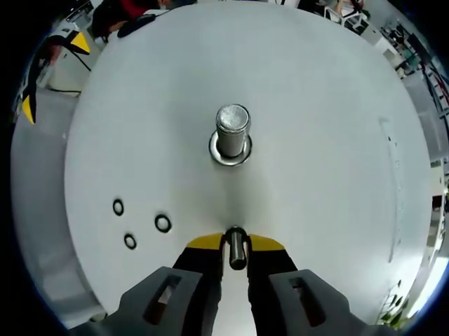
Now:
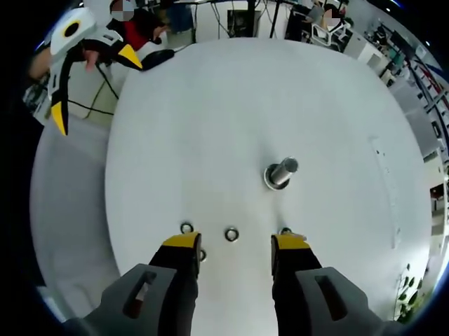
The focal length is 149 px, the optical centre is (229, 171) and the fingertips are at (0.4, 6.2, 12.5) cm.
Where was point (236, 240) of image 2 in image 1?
[171, 231]
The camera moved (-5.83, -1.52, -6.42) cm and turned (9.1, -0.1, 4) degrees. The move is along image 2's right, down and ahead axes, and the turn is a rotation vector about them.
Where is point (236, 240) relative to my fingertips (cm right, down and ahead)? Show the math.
Match in image 1: (171, 231)
Lens distortion: too large to triangulate
Depth by eye ≈ 18.0 cm
Right of the camera ≈ 1.0 cm
Down from the camera ≈ 9.0 cm
Offset = (right, down, depth) − fingertips = (1.0, 9.0, 18.0) − (0.4, 6.2, 12.5) = (0.6, 2.8, 5.5) cm
Between the fingers? no
